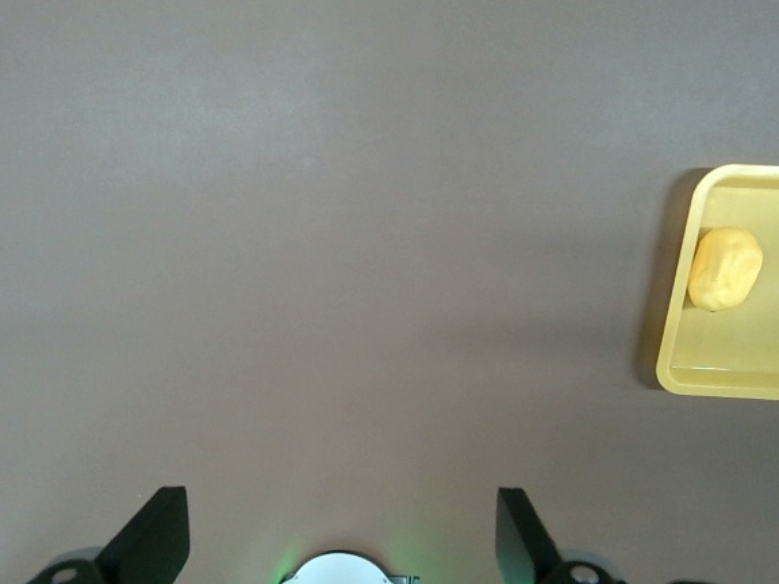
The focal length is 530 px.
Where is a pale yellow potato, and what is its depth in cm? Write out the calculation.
Location: (728, 258)
Edge pixels: (715, 310), (736, 228)
Apparent span = sqrt((736 - 715)^2 + (310 - 228)^2) = 85 px
Physical span: about 8.9 cm
Depth = focal length * physical span / apparent span = 530 * 8.9 / 85 = 55.5 cm
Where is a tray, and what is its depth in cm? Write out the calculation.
Location: (743, 352)
Edge pixels: (730, 165), (730, 396)
Apparent span = 396 - 165 = 231 px
Physical span: about 26.3 cm
Depth = focal length * physical span / apparent span = 530 * 26.3 / 231 = 60.3 cm
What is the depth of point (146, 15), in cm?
55.4
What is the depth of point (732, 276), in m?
0.54
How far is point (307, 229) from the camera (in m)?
0.61
